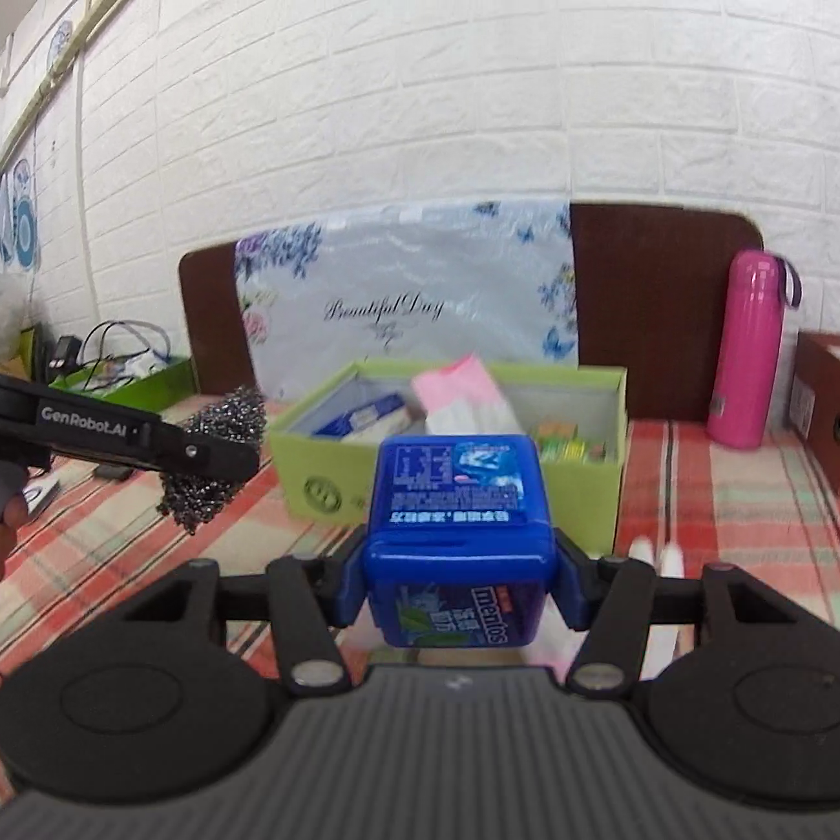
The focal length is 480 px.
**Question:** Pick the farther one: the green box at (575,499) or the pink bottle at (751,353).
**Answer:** the pink bottle

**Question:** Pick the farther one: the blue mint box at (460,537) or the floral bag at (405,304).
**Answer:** the floral bag

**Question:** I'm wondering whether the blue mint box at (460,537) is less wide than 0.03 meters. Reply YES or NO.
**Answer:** NO

